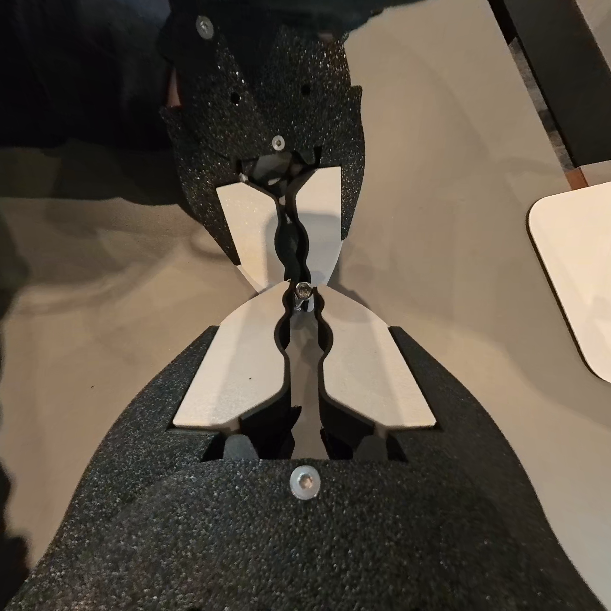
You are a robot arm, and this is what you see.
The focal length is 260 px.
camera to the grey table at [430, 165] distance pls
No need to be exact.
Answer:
225 mm
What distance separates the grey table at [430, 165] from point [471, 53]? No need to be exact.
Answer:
141 mm
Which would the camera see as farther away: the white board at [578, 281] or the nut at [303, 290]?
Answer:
the white board
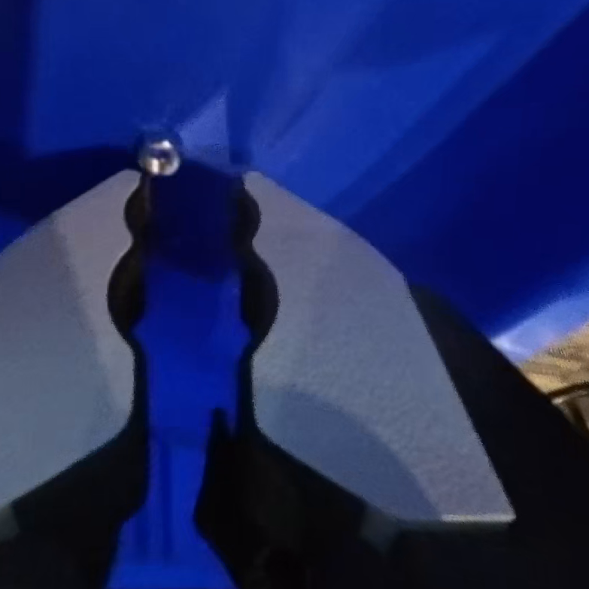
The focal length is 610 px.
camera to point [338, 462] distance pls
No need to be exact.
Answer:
73 mm
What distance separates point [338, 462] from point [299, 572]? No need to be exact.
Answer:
37 mm
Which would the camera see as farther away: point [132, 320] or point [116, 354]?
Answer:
point [132, 320]
